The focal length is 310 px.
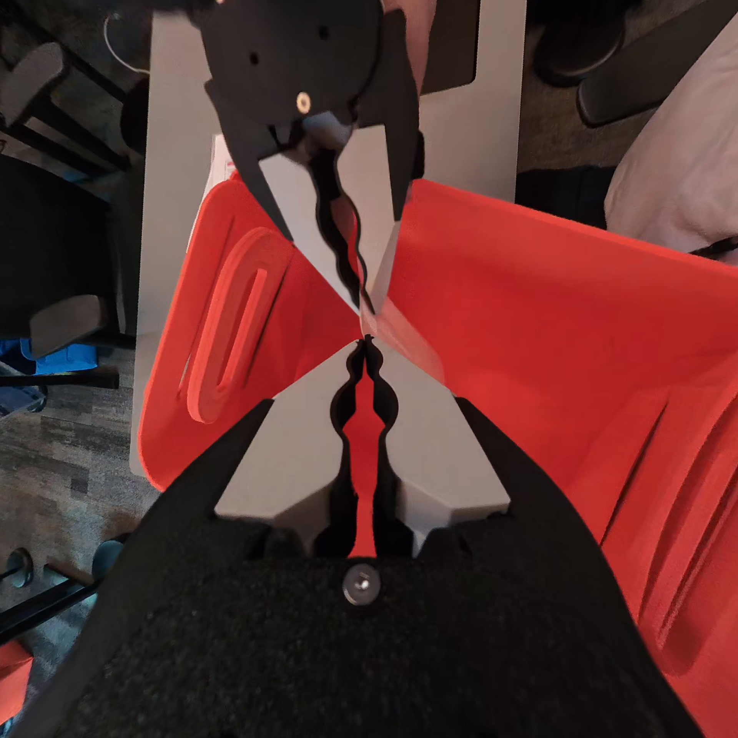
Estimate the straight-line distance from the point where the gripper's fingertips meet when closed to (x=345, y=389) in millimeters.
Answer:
57

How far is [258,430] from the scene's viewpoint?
0.275 ft

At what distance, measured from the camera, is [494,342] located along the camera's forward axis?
17.23 inches

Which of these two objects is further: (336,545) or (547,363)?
(547,363)

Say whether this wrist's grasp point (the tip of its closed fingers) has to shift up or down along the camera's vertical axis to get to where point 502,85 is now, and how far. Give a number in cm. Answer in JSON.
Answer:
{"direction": "up", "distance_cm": 38.9}

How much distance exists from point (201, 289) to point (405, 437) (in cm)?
26.8

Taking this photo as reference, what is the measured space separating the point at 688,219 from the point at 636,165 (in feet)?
0.359

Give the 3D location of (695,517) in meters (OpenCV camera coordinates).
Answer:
(0.177, 0.081, 0.168)

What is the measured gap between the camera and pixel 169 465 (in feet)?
0.992

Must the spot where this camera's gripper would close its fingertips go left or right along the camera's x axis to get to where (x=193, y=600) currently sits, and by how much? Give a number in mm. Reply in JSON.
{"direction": "left", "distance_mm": 27}

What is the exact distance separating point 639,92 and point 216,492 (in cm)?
60.7

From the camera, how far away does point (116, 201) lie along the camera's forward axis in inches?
36.72

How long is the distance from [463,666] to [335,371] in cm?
8.1

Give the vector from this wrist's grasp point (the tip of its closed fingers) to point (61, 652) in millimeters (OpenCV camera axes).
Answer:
(-1849, 1720, 1708)

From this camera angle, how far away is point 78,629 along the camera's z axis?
71.27 inches

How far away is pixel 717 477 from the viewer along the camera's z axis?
16.4cm

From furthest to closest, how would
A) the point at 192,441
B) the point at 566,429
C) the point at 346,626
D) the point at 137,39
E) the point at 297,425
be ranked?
the point at 137,39 → the point at 566,429 → the point at 192,441 → the point at 297,425 → the point at 346,626

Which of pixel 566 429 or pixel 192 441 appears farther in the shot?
pixel 566 429

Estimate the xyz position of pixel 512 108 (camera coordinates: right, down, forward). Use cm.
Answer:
(20.2, -36.5, 43.4)

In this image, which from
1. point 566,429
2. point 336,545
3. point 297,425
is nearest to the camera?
point 297,425

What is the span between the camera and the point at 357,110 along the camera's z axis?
0.436ft

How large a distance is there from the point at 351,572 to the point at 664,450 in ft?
0.952

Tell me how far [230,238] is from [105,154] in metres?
0.952

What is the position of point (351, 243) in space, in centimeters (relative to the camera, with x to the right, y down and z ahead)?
(-1.6, -11.6, 28.8)

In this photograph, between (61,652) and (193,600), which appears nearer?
(193,600)

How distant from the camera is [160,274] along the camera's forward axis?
66.6cm

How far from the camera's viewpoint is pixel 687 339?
0.236 m
